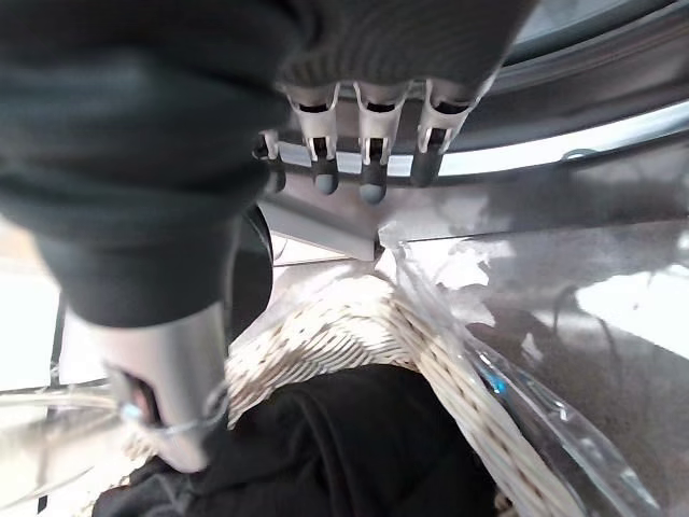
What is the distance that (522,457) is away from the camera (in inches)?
5.37

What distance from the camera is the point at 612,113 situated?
0.191 meters

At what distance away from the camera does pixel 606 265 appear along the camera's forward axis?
1.213 feet

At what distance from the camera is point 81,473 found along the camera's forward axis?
253 millimetres

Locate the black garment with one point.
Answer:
[345,452]

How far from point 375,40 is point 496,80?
173 millimetres

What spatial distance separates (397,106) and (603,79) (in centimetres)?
13.0

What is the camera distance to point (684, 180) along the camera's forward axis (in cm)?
21.9

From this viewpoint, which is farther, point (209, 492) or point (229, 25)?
point (209, 492)

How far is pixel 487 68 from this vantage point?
73 mm

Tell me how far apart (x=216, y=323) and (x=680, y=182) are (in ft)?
0.996

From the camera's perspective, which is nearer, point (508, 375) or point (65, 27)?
point (65, 27)

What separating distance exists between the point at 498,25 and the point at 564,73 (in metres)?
0.164

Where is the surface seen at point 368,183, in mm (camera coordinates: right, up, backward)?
(20, 45, -169)

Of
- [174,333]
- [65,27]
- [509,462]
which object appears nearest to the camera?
[65,27]

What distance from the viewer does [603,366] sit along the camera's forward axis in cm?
37.4

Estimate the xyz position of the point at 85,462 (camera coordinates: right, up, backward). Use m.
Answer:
(-0.190, -0.146, -0.263)

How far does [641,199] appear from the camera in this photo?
24.4 centimetres
